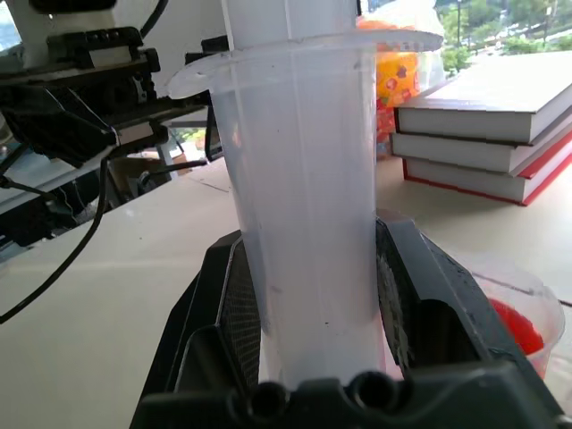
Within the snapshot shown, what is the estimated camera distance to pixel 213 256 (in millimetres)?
83

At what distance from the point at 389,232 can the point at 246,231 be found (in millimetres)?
34

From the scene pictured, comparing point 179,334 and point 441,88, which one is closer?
point 179,334

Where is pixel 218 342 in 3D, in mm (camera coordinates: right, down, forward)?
(-11, 23, 63)

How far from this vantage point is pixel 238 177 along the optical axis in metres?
0.082

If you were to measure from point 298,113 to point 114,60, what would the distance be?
133 mm

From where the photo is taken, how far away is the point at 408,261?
68 millimetres

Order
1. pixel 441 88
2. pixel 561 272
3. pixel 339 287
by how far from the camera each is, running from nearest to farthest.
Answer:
pixel 339 287 < pixel 561 272 < pixel 441 88

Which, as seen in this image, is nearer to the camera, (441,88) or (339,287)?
(339,287)

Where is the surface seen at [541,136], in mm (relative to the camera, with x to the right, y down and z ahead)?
(257, -78, 344)

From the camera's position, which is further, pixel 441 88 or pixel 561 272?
pixel 441 88

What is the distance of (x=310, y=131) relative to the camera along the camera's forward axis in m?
0.073

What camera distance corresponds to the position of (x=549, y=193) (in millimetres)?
370

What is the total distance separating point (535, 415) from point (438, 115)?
15.55 inches

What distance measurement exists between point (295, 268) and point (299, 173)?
0.074ft

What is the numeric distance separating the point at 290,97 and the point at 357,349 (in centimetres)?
6.4

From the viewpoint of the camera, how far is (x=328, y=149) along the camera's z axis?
75 millimetres

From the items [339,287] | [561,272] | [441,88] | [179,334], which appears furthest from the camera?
[441,88]

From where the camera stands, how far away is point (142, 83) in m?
0.172

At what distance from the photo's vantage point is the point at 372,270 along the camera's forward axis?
87mm

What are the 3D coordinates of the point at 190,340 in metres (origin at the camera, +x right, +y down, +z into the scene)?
(-0.016, 0.022, 0.061)

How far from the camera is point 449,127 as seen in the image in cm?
38.3

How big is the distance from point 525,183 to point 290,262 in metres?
0.364
